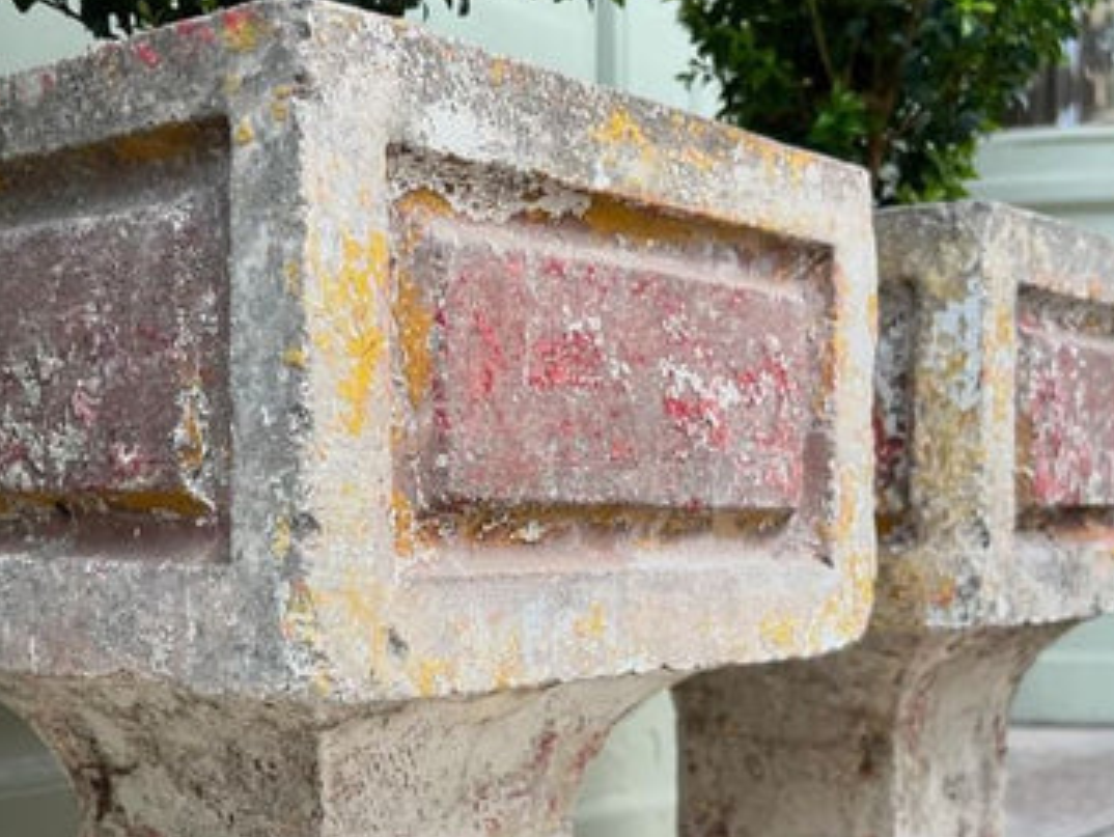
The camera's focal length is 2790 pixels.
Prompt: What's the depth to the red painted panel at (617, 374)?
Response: The camera's distance to the red painted panel at (617, 374) comes out to 0.943 m.

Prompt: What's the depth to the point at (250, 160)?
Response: The camera's distance to the point at (250, 160) comes out to 0.839 m.

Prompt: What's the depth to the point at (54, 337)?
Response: The camera's distance to the point at (54, 337) comes out to 0.900 m.

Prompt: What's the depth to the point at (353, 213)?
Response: The camera's distance to the point at (353, 213) comes out to 0.845 m.

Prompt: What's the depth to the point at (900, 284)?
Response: The camera's distance to the point at (900, 284) comes out to 1.165 m.

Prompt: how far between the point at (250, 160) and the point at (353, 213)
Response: The point at (353, 213) lies at a distance from the point at (250, 160) of about 0.034 m.

